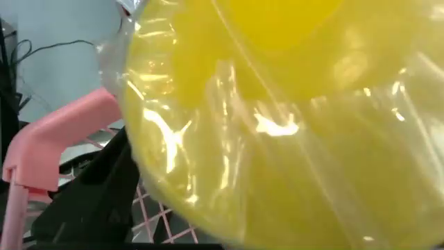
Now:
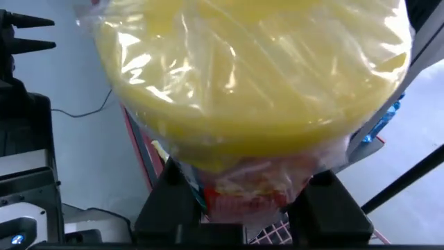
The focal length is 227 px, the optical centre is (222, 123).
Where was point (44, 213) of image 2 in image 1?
out of view
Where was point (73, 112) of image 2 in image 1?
[85, 37]
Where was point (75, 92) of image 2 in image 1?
[84, 15]
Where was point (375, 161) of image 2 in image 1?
out of view
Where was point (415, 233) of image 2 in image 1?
out of view
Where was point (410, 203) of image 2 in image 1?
out of view
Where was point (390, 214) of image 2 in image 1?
out of view
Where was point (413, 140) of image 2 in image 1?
out of view
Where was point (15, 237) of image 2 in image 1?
out of view
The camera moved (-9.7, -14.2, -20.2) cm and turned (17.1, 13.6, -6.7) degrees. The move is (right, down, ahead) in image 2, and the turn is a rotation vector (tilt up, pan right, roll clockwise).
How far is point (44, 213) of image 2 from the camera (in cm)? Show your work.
Same point in image 1: out of view, so can't triangulate
Depth: about 45.0 cm
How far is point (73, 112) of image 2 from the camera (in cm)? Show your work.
Same point in image 1: (85, 37)
Lens distortion: small
Corrected for the turn = (85, 37) rotated by (-17.1, -13.6, 6.7) degrees = (23, 80)
Parallax in x = 23 - 73 = -50 px
Pixels from centre = 23 - 222 = -199 px
Depth = (focal length * move right - pixels from centre * move ahead) / parallax = (227 * (-9.7) - (-199) * (-20.2)) / (-50) = (-2201.9 - 4019.8) / (-50) = -6221.7 / (-50) = 124.4 cm
